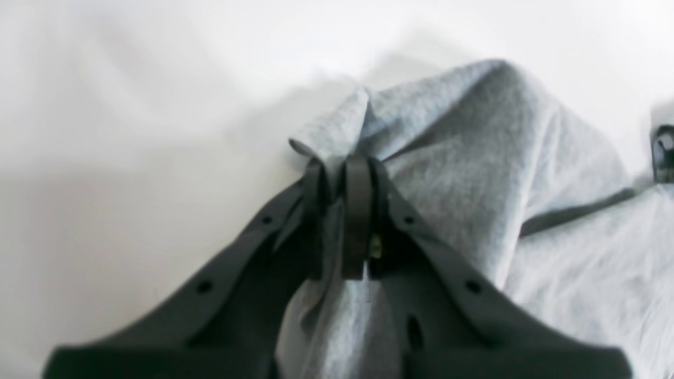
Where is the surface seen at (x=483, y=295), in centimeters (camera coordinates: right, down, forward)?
(3.0, 2.2, 6.0)

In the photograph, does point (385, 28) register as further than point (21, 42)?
Yes

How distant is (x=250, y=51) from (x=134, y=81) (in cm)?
4.3

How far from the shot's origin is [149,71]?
10.4cm

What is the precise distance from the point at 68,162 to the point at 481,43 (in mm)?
188

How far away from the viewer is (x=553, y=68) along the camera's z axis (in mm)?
167

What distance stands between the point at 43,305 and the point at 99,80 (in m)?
0.079

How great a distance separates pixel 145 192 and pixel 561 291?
206 mm

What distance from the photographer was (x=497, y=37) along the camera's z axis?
153 mm

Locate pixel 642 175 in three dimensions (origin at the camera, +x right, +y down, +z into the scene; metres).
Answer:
(0.210, -0.012, 0.196)

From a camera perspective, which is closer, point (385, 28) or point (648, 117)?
point (385, 28)

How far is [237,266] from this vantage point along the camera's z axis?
2.62 inches

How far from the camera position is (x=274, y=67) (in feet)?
0.386

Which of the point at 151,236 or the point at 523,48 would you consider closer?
the point at 151,236

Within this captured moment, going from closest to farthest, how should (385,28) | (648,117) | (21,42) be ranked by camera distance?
(21,42) < (385,28) < (648,117)

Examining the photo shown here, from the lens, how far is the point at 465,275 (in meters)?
0.065

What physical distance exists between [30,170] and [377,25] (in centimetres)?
14.4

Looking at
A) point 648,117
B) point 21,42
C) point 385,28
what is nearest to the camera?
point 21,42

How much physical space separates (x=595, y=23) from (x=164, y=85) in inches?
9.63

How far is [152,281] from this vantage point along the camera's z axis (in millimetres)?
105

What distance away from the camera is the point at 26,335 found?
0.093 m

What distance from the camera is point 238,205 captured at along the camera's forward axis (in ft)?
0.375

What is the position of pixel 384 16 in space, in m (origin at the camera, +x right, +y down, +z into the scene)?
(0.019, -0.081, 0.132)
